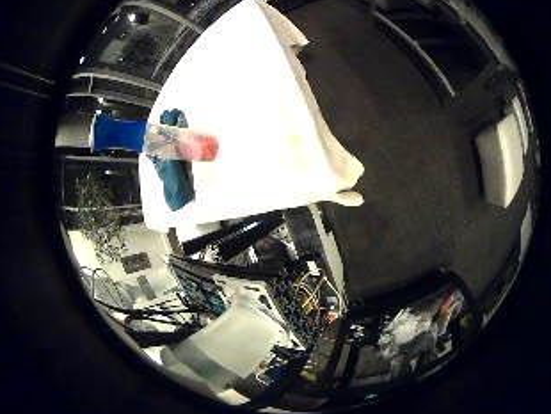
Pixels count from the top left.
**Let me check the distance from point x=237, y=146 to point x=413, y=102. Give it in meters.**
The distance is about 1.042 meters.

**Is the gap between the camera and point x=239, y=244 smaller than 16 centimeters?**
no

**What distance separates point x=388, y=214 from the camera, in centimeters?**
61.5 centimeters from the camera.

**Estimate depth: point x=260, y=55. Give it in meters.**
Somewhere near 0.167 meters.

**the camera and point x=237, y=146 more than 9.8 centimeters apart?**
yes

